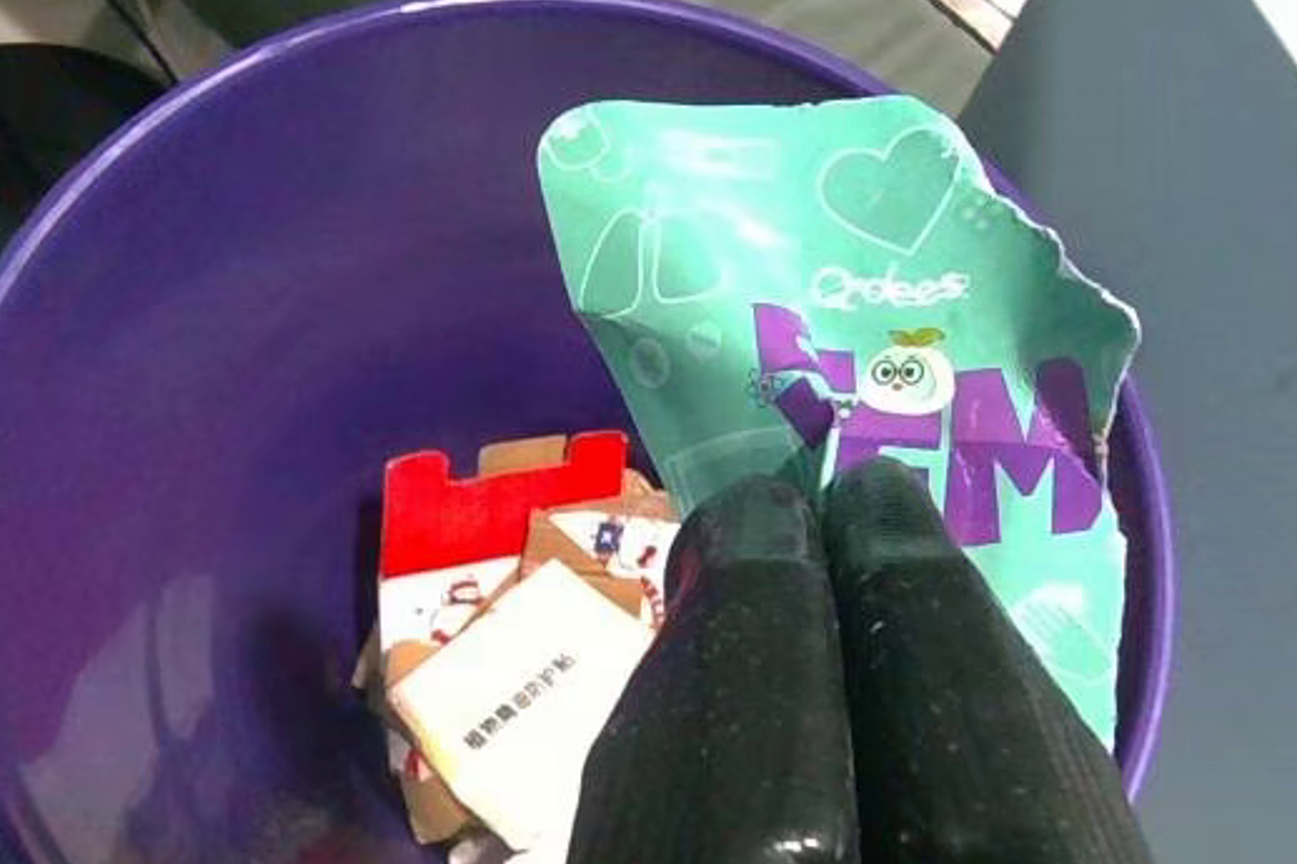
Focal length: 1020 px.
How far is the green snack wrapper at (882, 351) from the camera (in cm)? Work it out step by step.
Actual size ≈ 8.2 cm
Opposite edges: (538, 162), (1102, 472)
Size in the image = √((1102 - 538)² + (472 - 162)²) = 644 px
Depth = focal length · actual size / size in the image = 1020 · 8.2 / 644 = 13.0 cm
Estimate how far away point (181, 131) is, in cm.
24.2
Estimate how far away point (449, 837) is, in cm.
38.8
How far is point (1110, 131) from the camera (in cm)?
30.5
